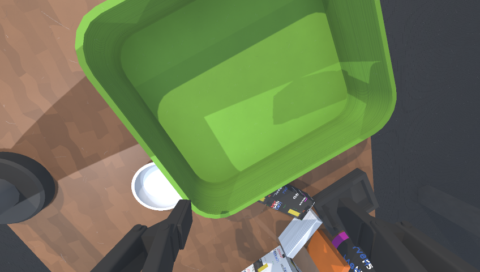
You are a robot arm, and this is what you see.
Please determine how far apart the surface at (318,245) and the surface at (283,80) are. 0.301 m
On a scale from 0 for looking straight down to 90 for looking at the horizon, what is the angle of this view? 20 deg
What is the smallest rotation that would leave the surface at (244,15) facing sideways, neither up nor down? 90 deg
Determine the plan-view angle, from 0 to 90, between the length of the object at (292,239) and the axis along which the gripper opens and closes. 55 deg
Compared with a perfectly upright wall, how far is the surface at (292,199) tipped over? 90 deg
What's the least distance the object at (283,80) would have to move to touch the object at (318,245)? 0.185 m
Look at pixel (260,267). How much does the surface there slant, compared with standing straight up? 0 deg
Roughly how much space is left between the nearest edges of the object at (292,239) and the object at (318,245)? 0.046 m
